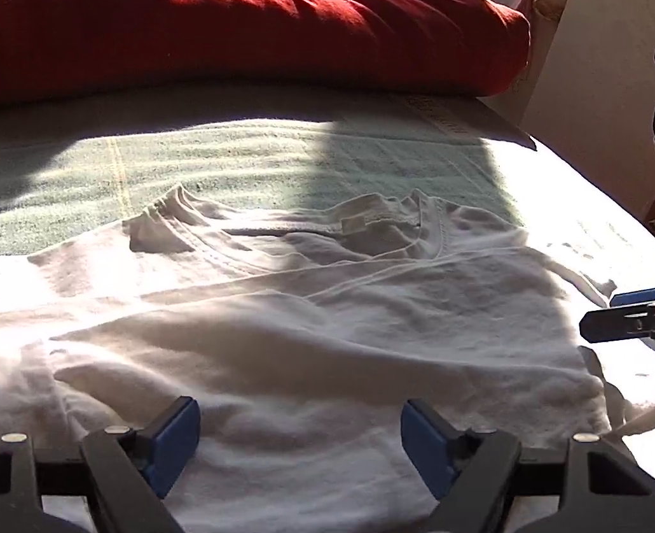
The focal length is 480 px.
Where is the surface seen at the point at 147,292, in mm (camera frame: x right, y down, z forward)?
(-83, 11, 208)

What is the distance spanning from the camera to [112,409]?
15.0 centimetres

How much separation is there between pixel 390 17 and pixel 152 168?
16.07 inches

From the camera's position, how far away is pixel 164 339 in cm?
18.1

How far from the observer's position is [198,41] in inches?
16.43

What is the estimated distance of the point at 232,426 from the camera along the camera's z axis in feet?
0.511

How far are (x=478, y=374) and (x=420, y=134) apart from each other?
0.348 m

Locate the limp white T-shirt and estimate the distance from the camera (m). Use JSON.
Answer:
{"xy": [242, 324], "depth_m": 0.195}

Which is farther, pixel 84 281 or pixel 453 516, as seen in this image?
pixel 84 281

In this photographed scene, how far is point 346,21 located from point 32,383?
498mm

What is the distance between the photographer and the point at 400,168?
15.80 inches

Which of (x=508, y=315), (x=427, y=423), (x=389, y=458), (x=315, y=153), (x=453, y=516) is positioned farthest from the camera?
(x=315, y=153)

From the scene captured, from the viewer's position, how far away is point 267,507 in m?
0.135

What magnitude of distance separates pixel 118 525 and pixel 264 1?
49.9 cm

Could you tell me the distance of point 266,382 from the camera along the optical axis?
0.573ft

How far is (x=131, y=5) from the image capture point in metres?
0.378

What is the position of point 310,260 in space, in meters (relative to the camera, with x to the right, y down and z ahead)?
(-0.009, -0.003, 0.247)

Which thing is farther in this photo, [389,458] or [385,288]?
[385,288]
